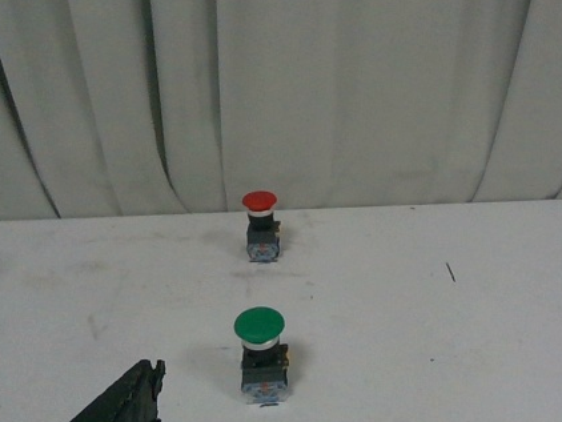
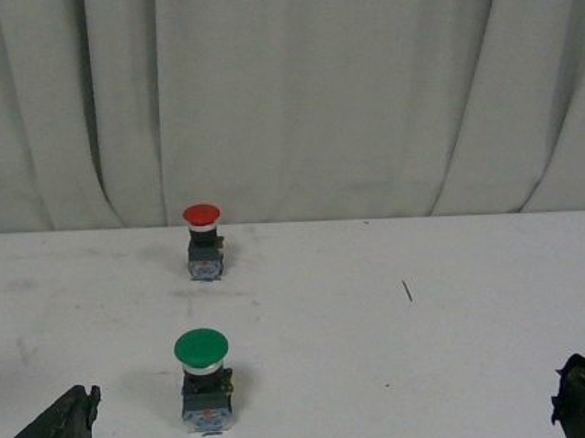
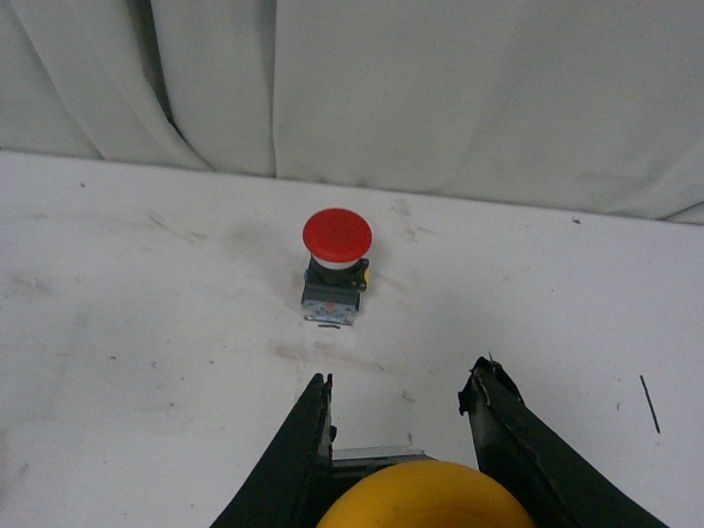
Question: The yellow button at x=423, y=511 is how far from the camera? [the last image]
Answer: 6.2 cm

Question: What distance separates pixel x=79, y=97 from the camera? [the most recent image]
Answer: 31.4 cm

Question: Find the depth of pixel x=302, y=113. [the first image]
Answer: 63.6 cm

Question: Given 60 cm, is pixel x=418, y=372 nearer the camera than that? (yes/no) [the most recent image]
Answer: yes

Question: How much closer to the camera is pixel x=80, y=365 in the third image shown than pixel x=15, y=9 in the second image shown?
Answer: 26.6 cm

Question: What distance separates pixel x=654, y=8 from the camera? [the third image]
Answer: 24.6 cm

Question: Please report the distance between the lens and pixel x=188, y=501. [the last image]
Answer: 24.0 cm

